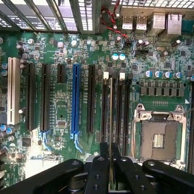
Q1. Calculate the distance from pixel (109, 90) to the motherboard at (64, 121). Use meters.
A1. It comes to 0.074m.

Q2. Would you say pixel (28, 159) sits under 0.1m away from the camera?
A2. No

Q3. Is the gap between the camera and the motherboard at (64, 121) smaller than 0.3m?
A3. Yes

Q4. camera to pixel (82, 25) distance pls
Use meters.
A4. About 0.190m from the camera.

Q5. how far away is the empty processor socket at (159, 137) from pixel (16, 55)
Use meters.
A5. I get 0.225m.

